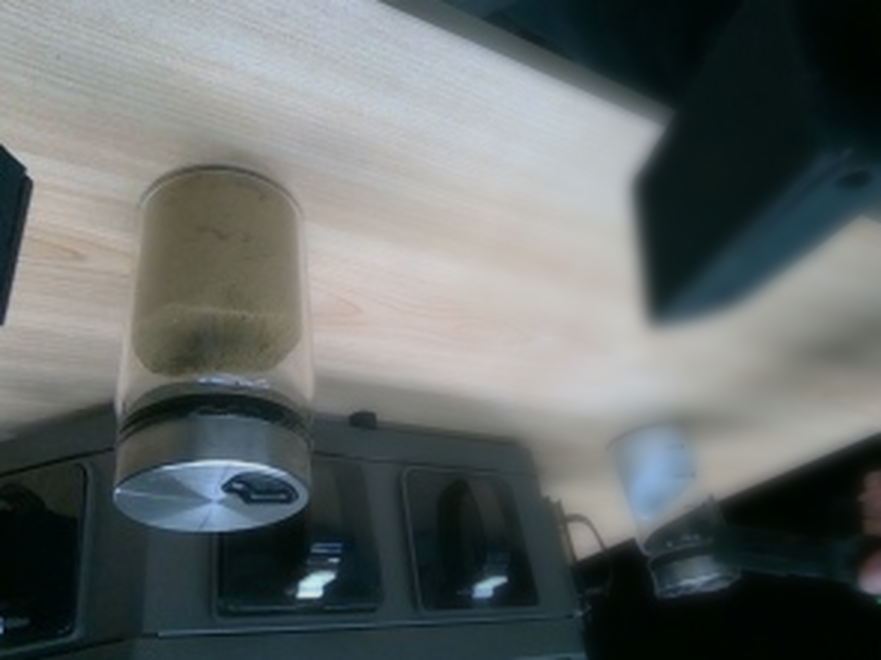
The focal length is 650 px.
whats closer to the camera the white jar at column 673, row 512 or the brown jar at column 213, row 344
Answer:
the brown jar
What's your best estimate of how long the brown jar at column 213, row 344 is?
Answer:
roughly 11.2 cm
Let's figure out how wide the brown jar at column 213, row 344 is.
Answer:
roughly 5.4 cm
